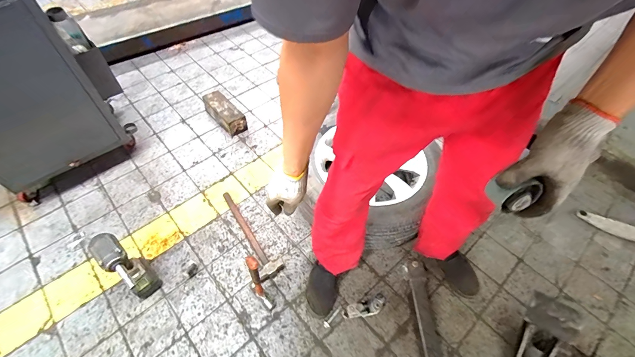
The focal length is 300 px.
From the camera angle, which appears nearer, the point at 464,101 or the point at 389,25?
the point at 389,25

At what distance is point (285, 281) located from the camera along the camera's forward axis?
1.070 meters

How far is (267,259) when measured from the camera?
3.650ft

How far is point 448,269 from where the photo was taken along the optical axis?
3.595 feet

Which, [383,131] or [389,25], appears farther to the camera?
[383,131]

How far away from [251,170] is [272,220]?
0.285 metres

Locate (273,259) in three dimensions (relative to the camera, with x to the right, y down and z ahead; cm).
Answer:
(-16.5, 30.6, 111.0)

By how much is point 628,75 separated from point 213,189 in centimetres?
126.6

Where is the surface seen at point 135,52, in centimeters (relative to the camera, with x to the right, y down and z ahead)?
(-111.7, -77.6, 181.0)

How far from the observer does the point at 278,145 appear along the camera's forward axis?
4.777ft

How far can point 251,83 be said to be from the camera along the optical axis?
1.748 m

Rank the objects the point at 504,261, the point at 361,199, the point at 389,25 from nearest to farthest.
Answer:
the point at 389,25 → the point at 361,199 → the point at 504,261

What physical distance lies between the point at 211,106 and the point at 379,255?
3.531ft

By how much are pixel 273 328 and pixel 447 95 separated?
2.861ft

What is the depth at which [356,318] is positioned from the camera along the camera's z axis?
100.8 cm

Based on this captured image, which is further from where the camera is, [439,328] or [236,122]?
[236,122]

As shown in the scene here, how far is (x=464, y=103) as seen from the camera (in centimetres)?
54.8

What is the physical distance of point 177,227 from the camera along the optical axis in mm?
1178

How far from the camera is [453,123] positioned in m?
0.564

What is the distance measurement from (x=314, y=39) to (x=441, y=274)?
102.7 cm

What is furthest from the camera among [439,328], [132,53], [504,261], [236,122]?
[132,53]

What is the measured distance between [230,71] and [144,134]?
2.105 feet

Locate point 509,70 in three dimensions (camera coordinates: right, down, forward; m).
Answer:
(0.334, -0.188, 0.513)
